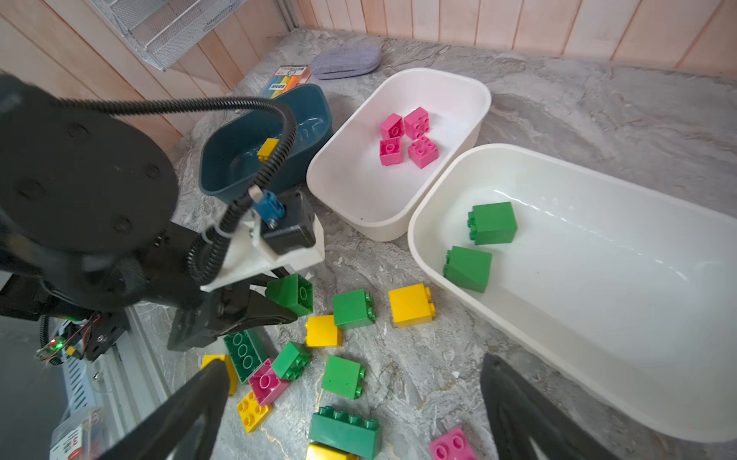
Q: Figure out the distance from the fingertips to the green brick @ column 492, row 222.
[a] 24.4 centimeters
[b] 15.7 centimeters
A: [a]
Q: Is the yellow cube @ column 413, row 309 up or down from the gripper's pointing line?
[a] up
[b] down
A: [b]
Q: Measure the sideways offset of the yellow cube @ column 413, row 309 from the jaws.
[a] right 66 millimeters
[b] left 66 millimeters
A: [a]
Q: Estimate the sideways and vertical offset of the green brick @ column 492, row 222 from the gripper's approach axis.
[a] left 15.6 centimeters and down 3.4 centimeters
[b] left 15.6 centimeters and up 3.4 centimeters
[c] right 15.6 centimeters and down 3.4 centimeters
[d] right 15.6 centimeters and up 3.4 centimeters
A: [c]
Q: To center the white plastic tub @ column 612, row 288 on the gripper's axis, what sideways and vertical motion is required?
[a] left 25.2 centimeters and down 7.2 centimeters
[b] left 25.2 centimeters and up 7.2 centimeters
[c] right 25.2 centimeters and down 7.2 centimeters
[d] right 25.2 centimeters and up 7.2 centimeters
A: [c]
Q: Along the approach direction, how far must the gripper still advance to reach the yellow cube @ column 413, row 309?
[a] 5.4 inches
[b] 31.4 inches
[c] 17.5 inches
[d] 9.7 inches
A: [a]
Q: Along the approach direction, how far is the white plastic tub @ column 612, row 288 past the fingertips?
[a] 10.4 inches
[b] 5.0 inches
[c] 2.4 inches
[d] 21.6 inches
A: [b]
